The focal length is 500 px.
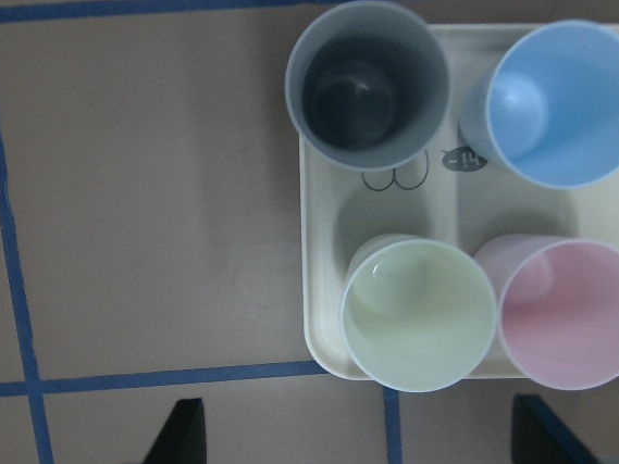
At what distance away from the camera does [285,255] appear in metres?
0.324

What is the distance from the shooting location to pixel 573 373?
24.8cm

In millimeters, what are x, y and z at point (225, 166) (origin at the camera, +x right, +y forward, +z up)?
(-52, 316, 41)

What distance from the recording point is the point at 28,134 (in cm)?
31.3

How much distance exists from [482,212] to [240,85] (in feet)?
0.558

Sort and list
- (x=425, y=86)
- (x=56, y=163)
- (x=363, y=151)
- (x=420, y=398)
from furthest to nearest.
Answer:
(x=420, y=398)
(x=56, y=163)
(x=363, y=151)
(x=425, y=86)

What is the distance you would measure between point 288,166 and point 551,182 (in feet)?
0.495

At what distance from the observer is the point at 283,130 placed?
0.313 m

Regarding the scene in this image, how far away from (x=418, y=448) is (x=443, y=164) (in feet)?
0.634

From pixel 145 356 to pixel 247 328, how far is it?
7.0cm

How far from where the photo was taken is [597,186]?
31.5 centimetres

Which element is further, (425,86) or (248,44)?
(248,44)

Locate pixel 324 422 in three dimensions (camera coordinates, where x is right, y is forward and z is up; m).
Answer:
(0.010, 0.342, -0.129)

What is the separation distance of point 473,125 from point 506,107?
5.6 cm

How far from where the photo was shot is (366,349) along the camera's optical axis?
10.50 inches

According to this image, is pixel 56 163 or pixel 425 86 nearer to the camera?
pixel 425 86

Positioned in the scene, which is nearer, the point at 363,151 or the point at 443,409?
the point at 363,151

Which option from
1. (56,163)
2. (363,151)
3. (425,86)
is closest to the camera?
(425,86)

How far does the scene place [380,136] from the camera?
12.01 inches

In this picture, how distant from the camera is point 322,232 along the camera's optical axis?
1.047 feet

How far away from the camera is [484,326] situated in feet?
0.804

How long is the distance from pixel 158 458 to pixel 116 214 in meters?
0.233

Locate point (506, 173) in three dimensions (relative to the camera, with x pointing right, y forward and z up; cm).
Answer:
(12.3, 31.3, 3.7)
